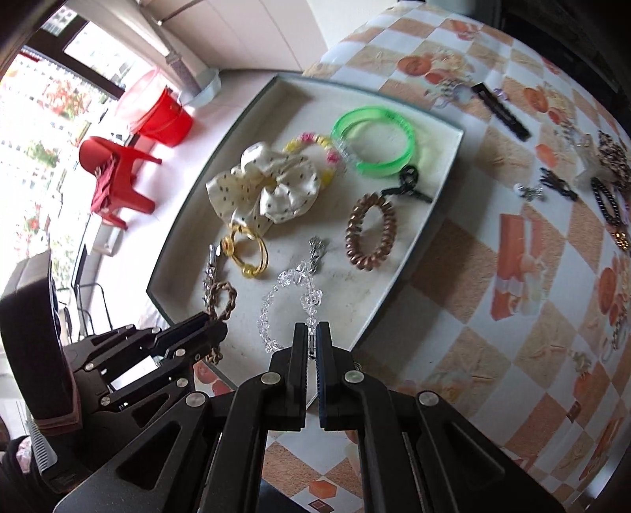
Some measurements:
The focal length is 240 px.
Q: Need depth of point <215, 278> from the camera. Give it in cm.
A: 22.9
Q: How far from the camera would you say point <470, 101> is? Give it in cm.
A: 17.5
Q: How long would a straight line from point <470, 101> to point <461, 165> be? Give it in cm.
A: 9.9
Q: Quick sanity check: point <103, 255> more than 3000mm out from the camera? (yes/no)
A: no
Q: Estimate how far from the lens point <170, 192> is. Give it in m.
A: 1.115
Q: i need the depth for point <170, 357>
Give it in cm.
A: 13.6
